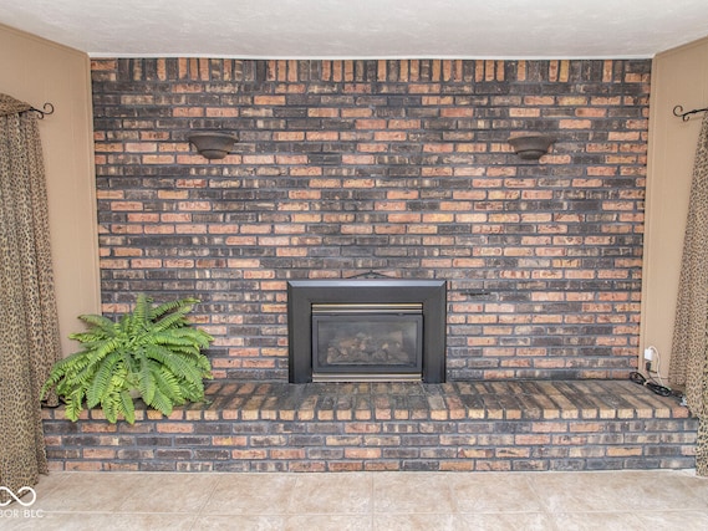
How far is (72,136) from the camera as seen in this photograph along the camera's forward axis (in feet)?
9.79

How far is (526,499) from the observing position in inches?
94.1

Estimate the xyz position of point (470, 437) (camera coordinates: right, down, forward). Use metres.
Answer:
(0.68, 1.00, 2.69)

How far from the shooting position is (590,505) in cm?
233

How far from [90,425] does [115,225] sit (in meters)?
1.26

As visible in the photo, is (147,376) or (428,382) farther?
(428,382)

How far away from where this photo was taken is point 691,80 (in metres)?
2.74

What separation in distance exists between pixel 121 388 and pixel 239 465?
0.79m

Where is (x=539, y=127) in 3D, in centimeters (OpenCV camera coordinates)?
(123, -92, 305)

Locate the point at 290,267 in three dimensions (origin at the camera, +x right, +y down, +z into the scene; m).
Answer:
(-0.42, 0.02, 3.16)

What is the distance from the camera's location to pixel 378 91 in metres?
3.05

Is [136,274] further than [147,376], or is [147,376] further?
[136,274]

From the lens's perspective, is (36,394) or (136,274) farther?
(136,274)

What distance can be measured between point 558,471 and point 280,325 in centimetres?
193

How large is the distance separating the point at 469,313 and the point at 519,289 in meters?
0.37

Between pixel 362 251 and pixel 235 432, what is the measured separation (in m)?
1.36

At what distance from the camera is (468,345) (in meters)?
3.15

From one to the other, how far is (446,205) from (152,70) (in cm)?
211

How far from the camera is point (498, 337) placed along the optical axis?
314 centimetres

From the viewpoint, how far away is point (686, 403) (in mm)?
2667

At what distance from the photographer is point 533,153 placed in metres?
2.91
